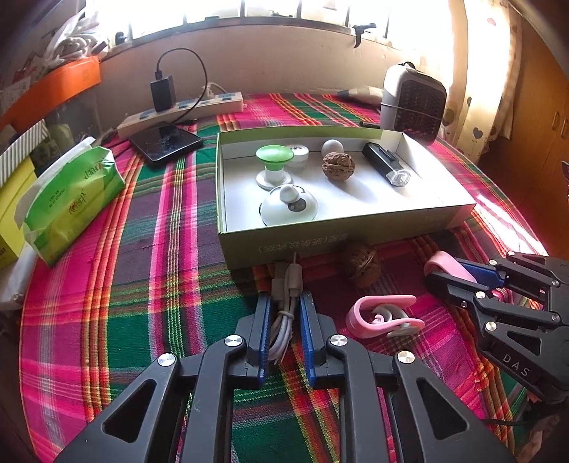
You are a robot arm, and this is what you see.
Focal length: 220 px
- Tell which is farther away: the bike light at x=386, y=164 or the plaid cloth at x=142, y=285.
- The bike light.
- Can you estimate how far the plaid cloth at x=142, y=285 is from the box at x=320, y=242?
- Looks like 5.0 inches.
- Guess how far the surface at x=147, y=186 is from the lens.
- Estimated at 7.8 inches.
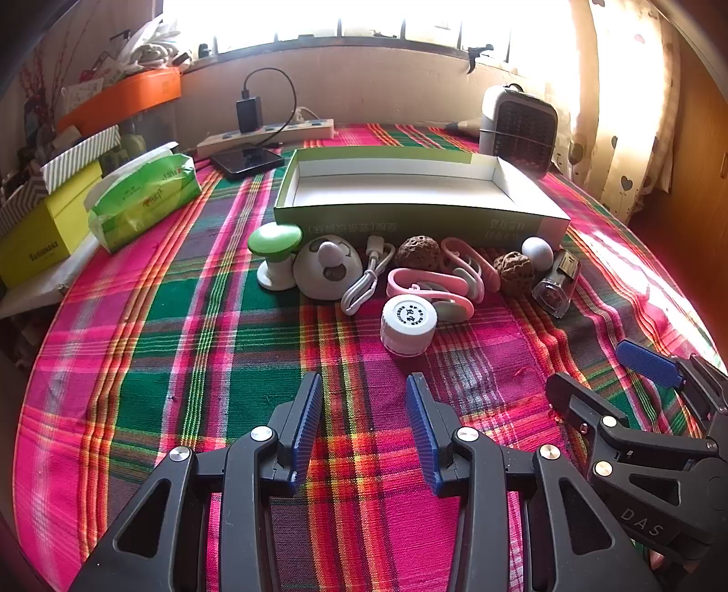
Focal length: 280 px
- Tell which is farther away: the surface at x=309, y=200 or the round white gadget at x=328, y=267.
- The surface at x=309, y=200.
- Can you estimate how far the green-capped knob at x=275, y=255 is from the round white gadget at x=328, y=267?
- Looks like 1.2 inches.
- Guess how far the tissue pack at x=141, y=201 is from the lens.
- Estimated at 8.2 inches.
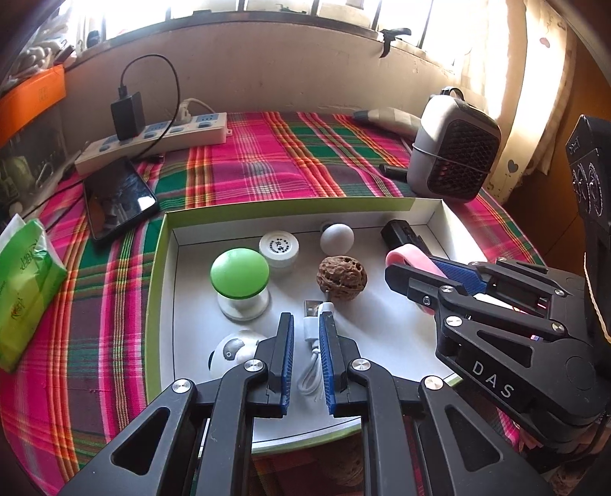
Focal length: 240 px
- Tell which is farther away: the surface at x=321, y=119 or the walnut at x=341, y=277.
- The surface at x=321, y=119.
- Can you estimate how far the box at x=160, y=263 is from the walnut at x=341, y=277?
- Looks like 4.3 inches.
- Guess how far the box at x=160, y=263 is from the lens.
- Estimated at 4.8 inches.
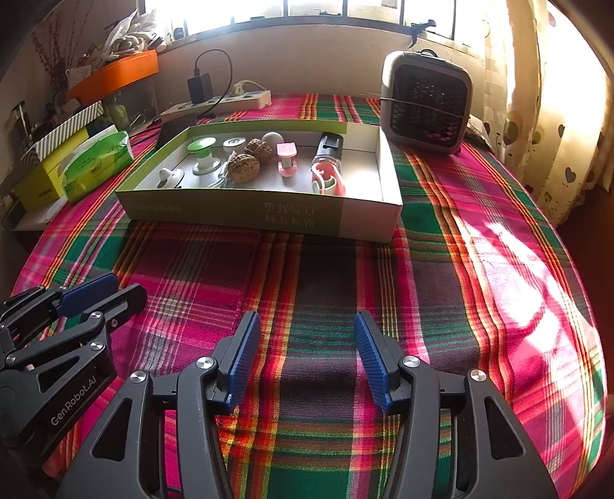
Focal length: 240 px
- Tell which is farther away: the box at x=265, y=209 or the walnuts at x=243, y=166.
- The walnuts.
- Can you estimate how far the walnuts at x=243, y=166 is from the surface at x=366, y=88?
- Looks like 19.0 inches.
- Guess how far the surface at x=227, y=174 is from the lens.
- Estimated at 8.2 inches.
